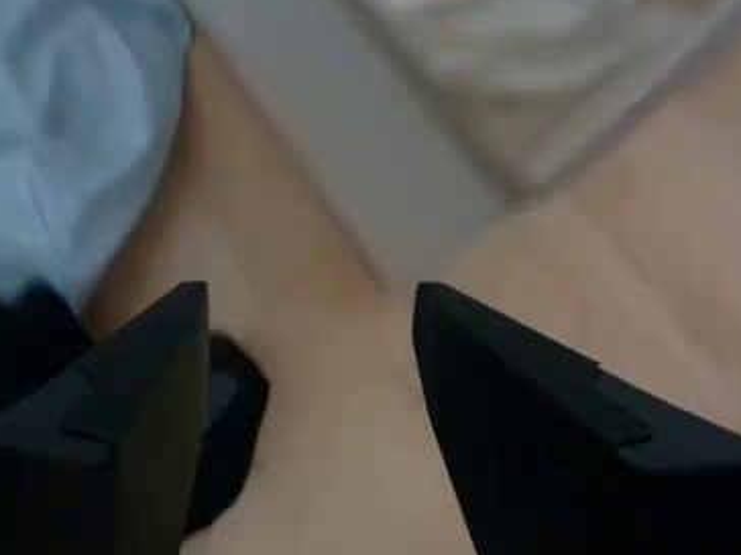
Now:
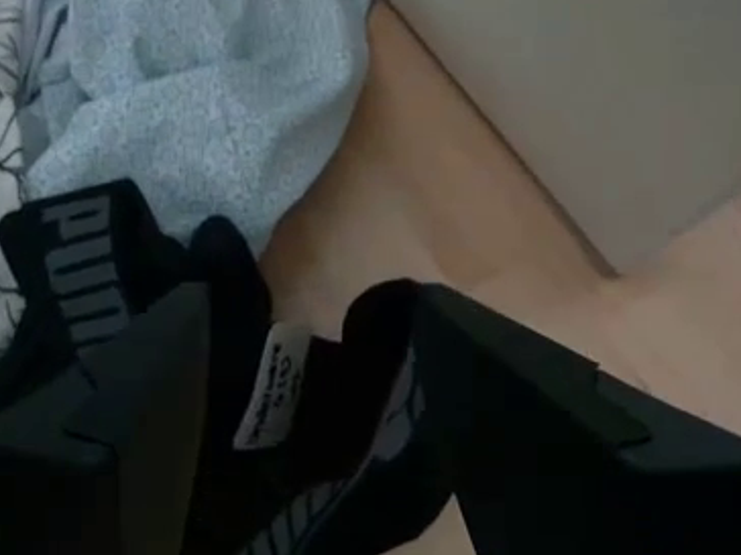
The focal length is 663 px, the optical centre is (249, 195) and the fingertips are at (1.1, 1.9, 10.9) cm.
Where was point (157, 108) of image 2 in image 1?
out of view
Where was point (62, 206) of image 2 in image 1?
out of view
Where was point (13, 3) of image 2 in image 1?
out of view
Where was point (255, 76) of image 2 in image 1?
[62, 151]
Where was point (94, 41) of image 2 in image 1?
out of view
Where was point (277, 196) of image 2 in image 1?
[92, 252]
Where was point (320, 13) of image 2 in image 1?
[123, 83]
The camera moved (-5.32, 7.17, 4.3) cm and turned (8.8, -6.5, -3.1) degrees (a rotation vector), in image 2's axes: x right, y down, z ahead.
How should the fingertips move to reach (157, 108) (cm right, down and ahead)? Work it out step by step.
Match in image 1: out of view, so can't triangulate
Depth ≈ 25.3 cm
Right of the camera = (x − centre x) × depth / focal length = (157 − 249) × 25.3 / 663 = -3.5 cm
Down from the camera = (y − centre y) × depth / focal length = (108 − 195) × 25.3 / 663 = -3.3 cm
Offset = (right, down, depth) − fingertips = (-3.5, -3.3, 25.3) − (1.1, 1.9, 10.9) = (-4.6, -5.2, 14.4) cm
Between the fingers? no
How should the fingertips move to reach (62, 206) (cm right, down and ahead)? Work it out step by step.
Match in image 1: out of view, so can't triangulate
Depth ≈ 22.8 cm
Right of the camera = (x − centre x) × depth / focal length = (62 − 249) × 22.8 / 663 = -6.4 cm
Down from the camera = (y − centre y) × depth / focal length = (206 − 195) × 22.8 / 663 = 0.4 cm
Offset = (right, down, depth) − fingertips = (-6.4, 0.4, 22.8) − (1.1, 1.9, 10.9) = (-7.5, -1.5, 11.9) cm
Between the fingers? no
